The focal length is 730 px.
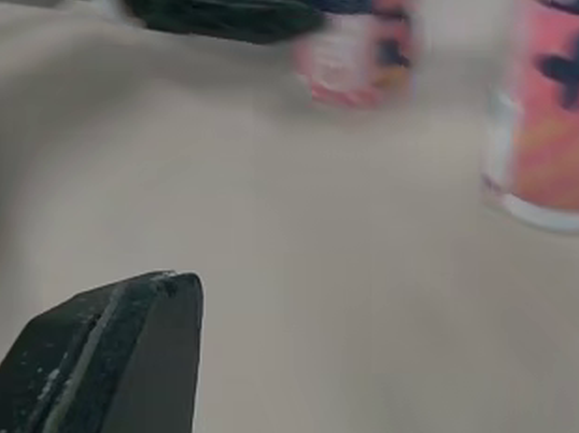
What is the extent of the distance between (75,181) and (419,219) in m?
0.153

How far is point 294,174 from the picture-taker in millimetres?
330

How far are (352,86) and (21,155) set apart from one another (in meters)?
0.158

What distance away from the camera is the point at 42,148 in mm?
359

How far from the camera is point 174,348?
3.43 inches

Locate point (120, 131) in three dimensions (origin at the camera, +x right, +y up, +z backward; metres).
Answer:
(-0.080, 0.041, -0.366)

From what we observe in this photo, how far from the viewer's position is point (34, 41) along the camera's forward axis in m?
0.438

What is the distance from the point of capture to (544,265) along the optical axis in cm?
27.4

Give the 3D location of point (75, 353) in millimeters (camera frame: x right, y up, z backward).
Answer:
(-20, -13, -71)

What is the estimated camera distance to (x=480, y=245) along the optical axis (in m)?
0.286

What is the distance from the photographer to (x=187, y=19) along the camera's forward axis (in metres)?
0.344

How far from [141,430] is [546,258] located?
0.772 feet

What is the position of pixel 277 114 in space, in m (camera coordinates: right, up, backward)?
(-0.005, 0.051, -0.369)

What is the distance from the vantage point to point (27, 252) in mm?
303

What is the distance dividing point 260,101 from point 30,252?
13.7cm

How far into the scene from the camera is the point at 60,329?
0.074 metres

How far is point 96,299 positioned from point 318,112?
0.971 ft
